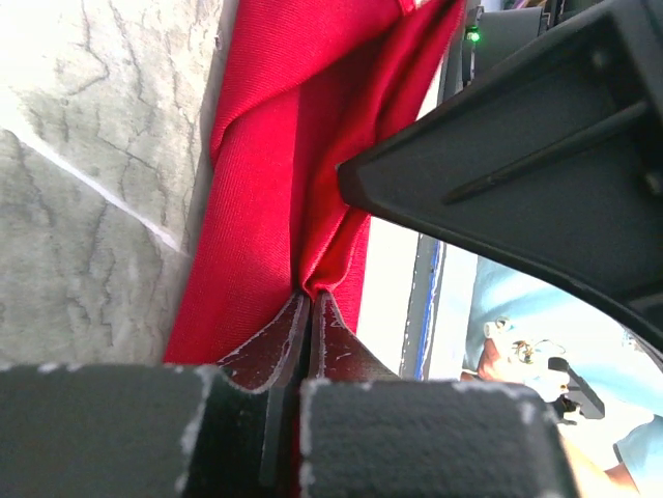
**Question:** what is the distance from camera to point (411, 74) minus the distance to point (615, 278)
A rough figure will do. Write numbers in words.
**Answer:** five centimetres

**Question:** Distance of point (151, 327) relative to point (133, 292)? A rough figure will do. Write numbers in words.
**Answer:** one centimetre

**Question:** If I'm looking through this camera, how far away is point (435, 154)? A rough figure will do. Write numbers in words.
**Answer:** eleven centimetres

**Question:** I need to know which is nearer the camera, point (454, 154) or point (133, 292).
**Answer:** point (133, 292)

**Question:** what's the real distance point (615, 278) to point (435, 154)
A rough figure will do. Write numbers in words.
**Answer:** five centimetres

